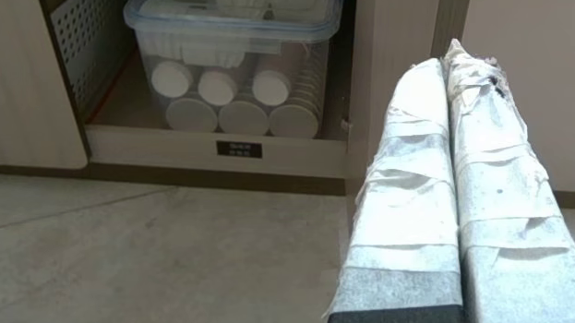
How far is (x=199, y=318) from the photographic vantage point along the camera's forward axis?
873 millimetres

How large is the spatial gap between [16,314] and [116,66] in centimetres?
46.2

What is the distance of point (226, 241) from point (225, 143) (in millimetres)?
152

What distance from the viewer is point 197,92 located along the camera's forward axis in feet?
3.13

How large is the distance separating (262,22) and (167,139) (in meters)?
0.26

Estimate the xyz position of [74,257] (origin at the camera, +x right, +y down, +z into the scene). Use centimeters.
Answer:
(-30.6, 13.7, 96.1)

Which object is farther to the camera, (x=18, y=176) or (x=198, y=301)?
(x=18, y=176)

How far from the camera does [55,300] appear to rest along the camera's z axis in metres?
0.91

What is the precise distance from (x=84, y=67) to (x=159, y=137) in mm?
181

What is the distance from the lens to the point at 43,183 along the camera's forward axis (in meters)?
1.07

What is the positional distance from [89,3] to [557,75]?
748 mm

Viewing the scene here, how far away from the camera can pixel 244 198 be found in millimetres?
1030

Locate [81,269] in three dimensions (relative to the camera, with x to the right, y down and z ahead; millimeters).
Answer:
(-291, 153, 947)

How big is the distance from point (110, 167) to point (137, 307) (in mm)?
268

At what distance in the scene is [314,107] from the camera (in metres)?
0.94

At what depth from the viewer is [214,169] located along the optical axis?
1.00 meters

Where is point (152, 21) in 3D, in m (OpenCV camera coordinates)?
(-0.186, -0.199, 0.868)

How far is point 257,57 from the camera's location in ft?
2.92

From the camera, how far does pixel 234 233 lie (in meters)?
0.98
